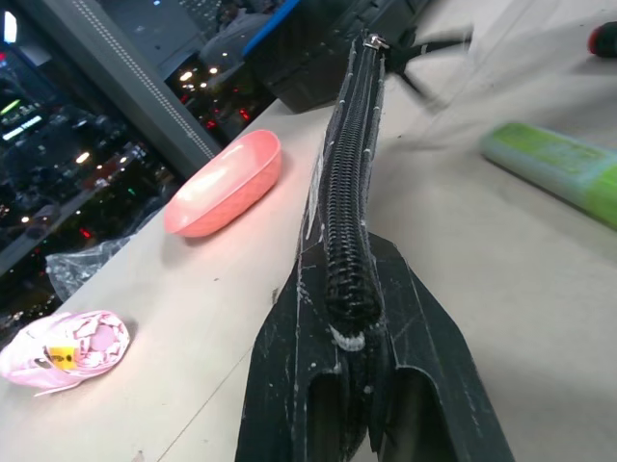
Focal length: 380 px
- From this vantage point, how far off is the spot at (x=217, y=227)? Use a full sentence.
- From where the picture was taken, the spot at (x=217, y=227) is about 376 millimetres away.
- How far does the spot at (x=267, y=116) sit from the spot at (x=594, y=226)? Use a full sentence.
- The spot at (x=594, y=226) and the spot at (x=267, y=116) are 515 millimetres apart.
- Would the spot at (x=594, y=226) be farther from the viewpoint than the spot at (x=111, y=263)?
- nope
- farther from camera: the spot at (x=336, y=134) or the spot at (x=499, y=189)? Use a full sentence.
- Of the pair the spot at (x=336, y=134) and the spot at (x=499, y=189), the one farther out is the spot at (x=499, y=189).
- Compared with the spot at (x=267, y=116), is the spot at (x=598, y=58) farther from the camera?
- nope
